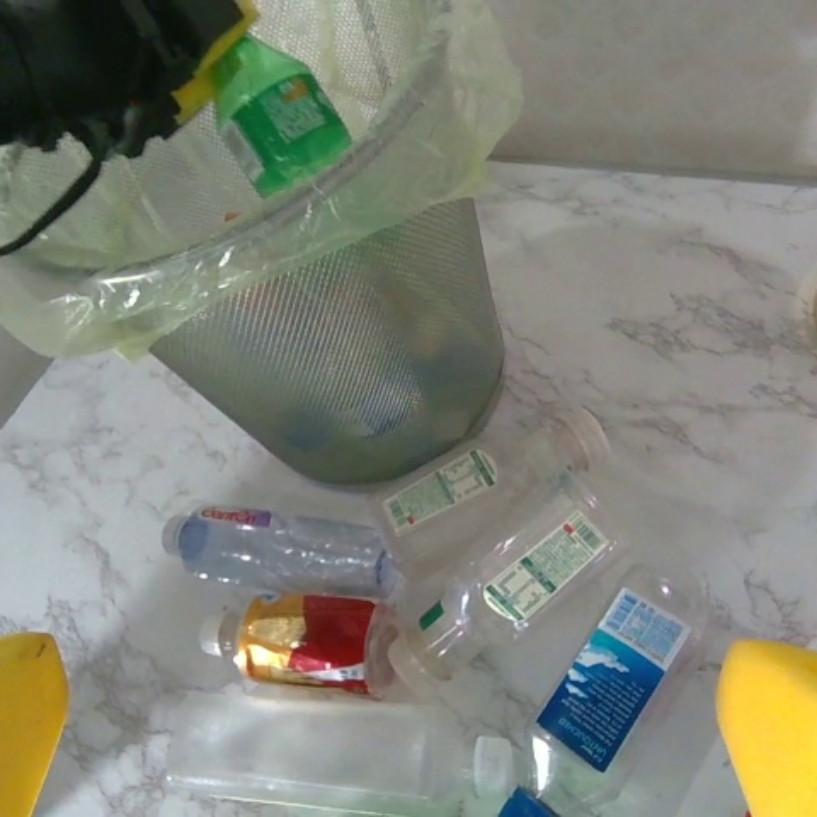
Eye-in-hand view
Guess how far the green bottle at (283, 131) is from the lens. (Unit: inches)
About 13.6 in from the camera.
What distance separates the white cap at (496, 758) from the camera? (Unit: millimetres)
362 mm from the camera.
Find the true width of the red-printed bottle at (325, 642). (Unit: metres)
I'd put it at 0.054 m.
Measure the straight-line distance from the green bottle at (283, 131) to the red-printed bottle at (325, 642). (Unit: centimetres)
It comes to 29.2 cm.
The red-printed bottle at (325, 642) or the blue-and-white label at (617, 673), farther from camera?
The red-printed bottle is the more distant one.
